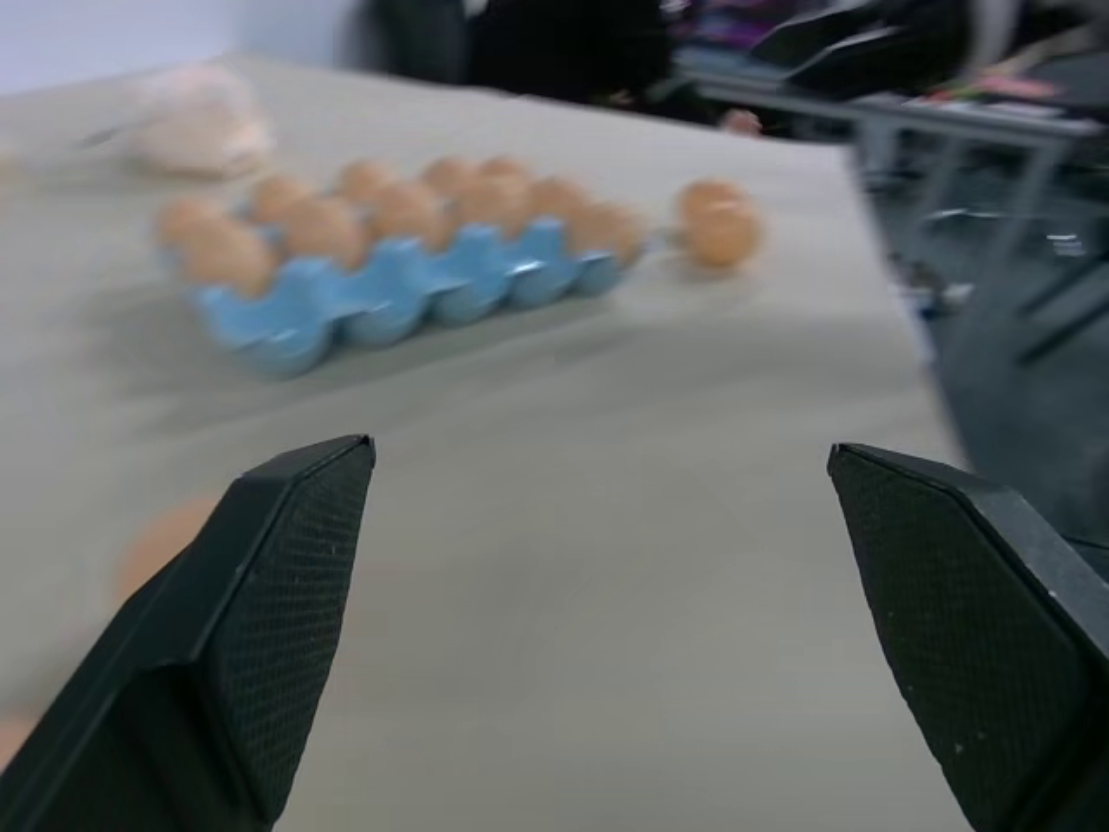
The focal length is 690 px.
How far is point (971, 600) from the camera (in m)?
0.070
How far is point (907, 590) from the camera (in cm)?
8.1
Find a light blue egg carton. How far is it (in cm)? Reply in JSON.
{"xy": [317, 307], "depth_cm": 29.5}
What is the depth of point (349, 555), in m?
0.092
